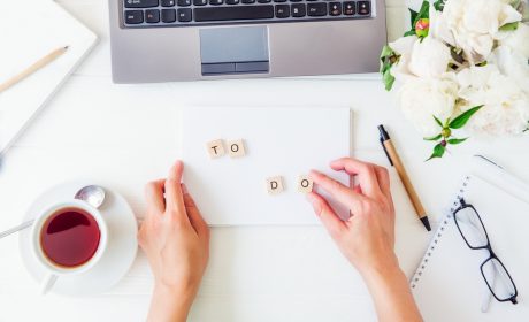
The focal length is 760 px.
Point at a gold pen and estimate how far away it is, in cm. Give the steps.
Pixel: (403, 176)
Endpoints: (378, 125), (429, 230)
Apparent span = sqrt((429 - 378)^2 + (230 - 125)^2) = 117 px
Real span ≈ 14.1 cm
Distance = focal length * real span / apparent span = 760 * 14.1 / 117 = 91.6 cm
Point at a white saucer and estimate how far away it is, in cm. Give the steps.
Pixel: (114, 247)
Endpoints: (18, 235), (137, 248)
Apparent span = sqrt((137 - 18)^2 + (248 - 235)^2) = 120 px
Real span ≈ 14.0 cm
Distance = focal length * real span / apparent span = 760 * 14.0 / 120 = 88.7 cm
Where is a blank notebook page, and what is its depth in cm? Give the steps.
Pixel: (261, 160)
Endpoints: (184, 178), (350, 140)
Apparent span = sqrt((350 - 184)^2 + (178 - 140)^2) = 170 px
Real span ≈ 20.6 cm
Distance = focal length * real span / apparent span = 760 * 20.6 / 170 = 92.1 cm
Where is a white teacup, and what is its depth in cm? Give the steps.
Pixel: (51, 263)
Endpoints: (41, 292), (89, 205)
Apparent span = sqrt((89 - 41)^2 + (292 - 205)^2) = 99 px
Real span ≈ 11.1 cm
Distance = focal length * real span / apparent span = 760 * 11.1 / 99 = 85.2 cm
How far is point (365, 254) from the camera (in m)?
0.88
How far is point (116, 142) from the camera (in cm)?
92.0
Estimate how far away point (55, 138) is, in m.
0.92
